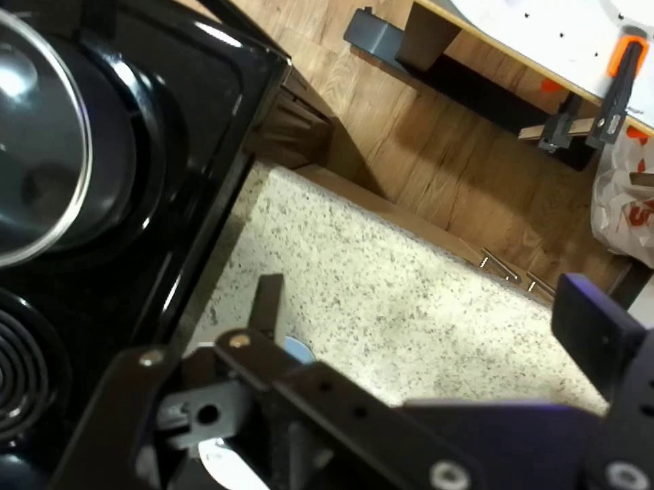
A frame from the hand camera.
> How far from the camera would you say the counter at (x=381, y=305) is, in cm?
~51.8 centimetres
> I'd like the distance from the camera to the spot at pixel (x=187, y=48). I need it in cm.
~42.8 centimetres
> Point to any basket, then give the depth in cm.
I can't see the basket here.
